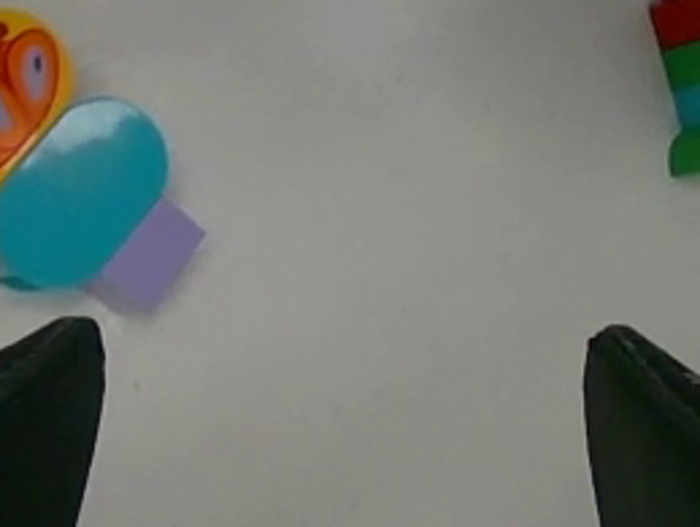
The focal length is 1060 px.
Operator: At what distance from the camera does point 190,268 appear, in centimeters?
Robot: 36.1 cm
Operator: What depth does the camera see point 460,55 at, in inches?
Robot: 16.7 in
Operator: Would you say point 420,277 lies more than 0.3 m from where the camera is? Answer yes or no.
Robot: yes
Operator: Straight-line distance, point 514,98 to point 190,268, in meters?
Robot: 0.160 m
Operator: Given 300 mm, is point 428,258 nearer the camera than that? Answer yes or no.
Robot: no
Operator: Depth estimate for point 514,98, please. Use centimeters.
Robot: 43.6 cm
